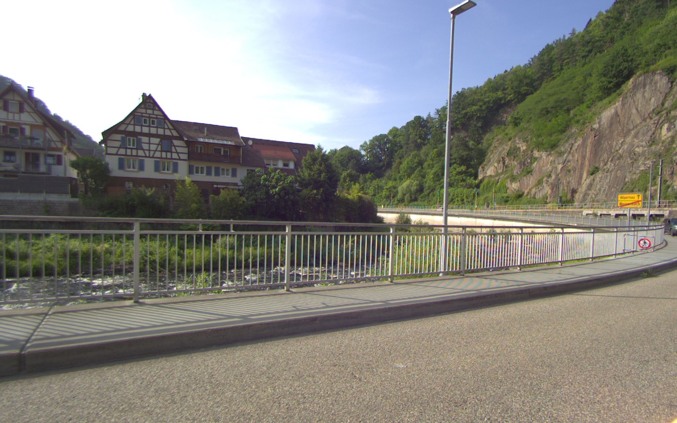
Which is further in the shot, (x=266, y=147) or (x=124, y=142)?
(x=266, y=147)

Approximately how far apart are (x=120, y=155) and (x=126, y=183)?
4553 mm

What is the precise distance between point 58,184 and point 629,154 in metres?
96.8

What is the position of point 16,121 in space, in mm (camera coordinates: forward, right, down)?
(41706, -36322, -9770)

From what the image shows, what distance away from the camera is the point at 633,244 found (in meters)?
16.8

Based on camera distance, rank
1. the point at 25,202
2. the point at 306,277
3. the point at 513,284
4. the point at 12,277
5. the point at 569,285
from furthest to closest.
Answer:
the point at 25,202
the point at 569,285
the point at 513,284
the point at 306,277
the point at 12,277

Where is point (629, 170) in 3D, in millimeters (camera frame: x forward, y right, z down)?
(73350, 57783, -7869)

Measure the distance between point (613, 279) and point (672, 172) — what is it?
230 ft

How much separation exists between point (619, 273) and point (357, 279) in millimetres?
8714

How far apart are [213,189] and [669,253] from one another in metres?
42.1

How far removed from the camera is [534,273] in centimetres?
945

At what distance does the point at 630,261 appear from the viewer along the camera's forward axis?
495 inches

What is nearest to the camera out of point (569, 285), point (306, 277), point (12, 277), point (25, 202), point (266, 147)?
point (12, 277)

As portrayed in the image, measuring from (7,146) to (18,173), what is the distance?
7.29 m

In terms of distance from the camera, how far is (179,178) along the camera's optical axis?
41.0 meters

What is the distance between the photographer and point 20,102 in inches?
1647

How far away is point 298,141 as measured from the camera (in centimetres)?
7134

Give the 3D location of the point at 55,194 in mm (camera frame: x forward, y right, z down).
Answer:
(38222, -29302, -1646)

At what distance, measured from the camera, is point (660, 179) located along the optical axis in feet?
210

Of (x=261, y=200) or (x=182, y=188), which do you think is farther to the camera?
(x=261, y=200)

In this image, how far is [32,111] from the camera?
4244 cm

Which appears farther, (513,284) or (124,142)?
(124,142)

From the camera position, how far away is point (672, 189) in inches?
2365
